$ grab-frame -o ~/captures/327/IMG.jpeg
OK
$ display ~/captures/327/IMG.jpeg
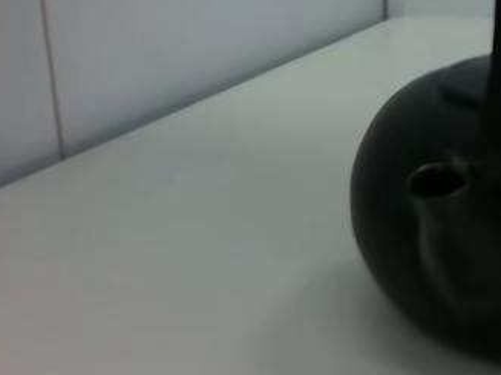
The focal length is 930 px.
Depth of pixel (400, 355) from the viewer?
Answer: 326 mm
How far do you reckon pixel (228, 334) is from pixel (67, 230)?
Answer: 130 mm
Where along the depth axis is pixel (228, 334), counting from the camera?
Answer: 346 mm
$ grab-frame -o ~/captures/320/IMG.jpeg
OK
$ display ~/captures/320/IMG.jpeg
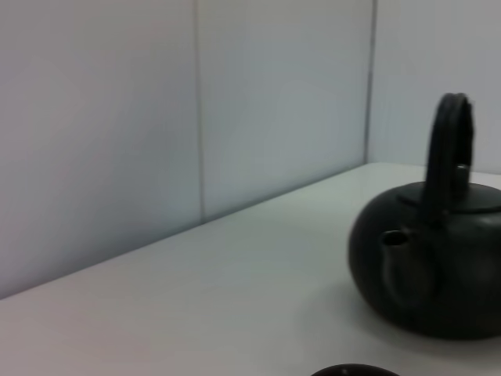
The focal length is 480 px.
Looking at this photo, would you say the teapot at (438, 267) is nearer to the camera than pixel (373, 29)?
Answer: yep
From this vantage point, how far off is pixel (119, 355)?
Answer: 312 mm
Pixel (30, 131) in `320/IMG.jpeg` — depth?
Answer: 420 mm
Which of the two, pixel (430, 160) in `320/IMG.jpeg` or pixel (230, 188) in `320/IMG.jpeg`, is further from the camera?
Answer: pixel (230, 188) in `320/IMG.jpeg`
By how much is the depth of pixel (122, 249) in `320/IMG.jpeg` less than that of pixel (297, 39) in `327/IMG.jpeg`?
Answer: 246 mm
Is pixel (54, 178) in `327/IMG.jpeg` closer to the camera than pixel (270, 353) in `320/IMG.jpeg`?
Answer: nope
